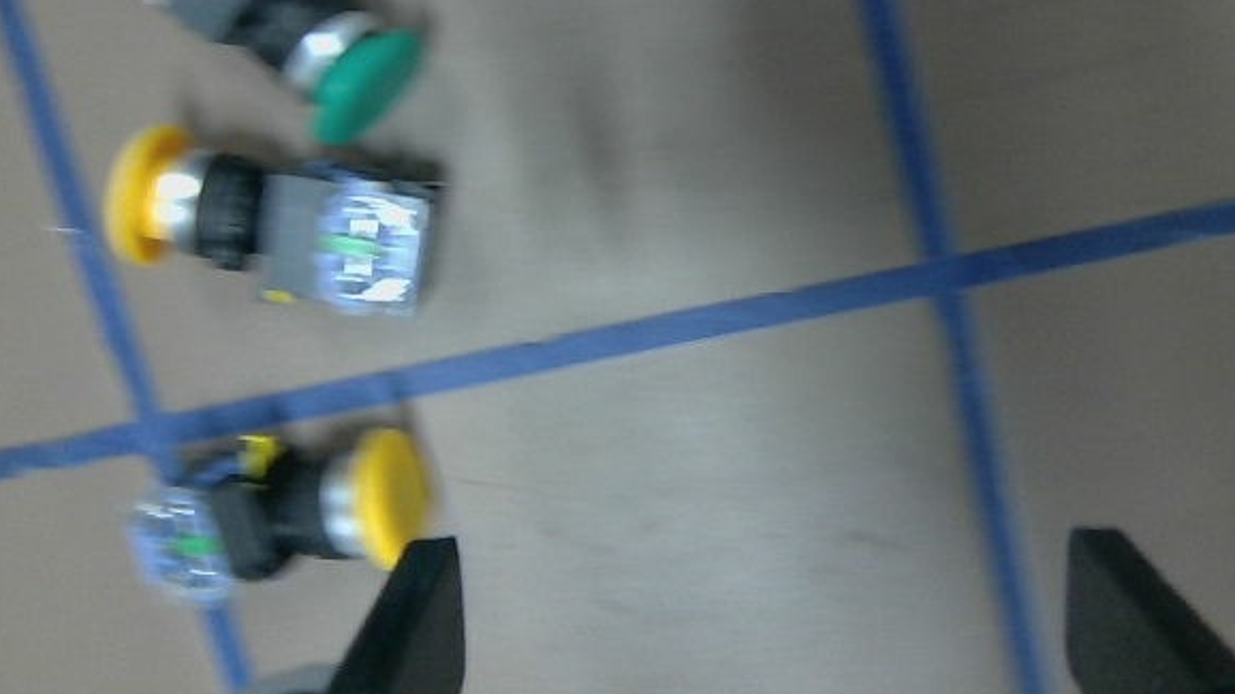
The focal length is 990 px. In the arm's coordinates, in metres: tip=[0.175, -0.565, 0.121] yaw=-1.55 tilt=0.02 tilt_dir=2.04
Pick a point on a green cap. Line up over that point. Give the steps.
Green cap: at (366, 80)
Spot straight below the gripper: (733, 342)
Offset right in the picture ≈ -0.091 m
Offset up in the picture ≈ 0.079 m
Picture right, in the arm's axes = (cos(yaw), sin(yaw)) = (cos(-1.55), sin(-1.55)) = (0.021, -1.000)
Picture up, in the arm's axes = (-sin(yaw), cos(yaw)) = (1.000, 0.021)
Move = offset right × picture right + offset up × picture up = -0.091 × (0.021, -1.000) + 0.079 × (1.000, 0.021) = (0.077, 0.093) m
New position = tip + move = (0.175, -0.565) + (0.077, 0.093) = (0.252, -0.472) m
Distance to move = √(0.077² + 0.093²) = 0.121 m
Lined up to begin with (within 0.02 m)? 0.121 ≥ 0.02, so no
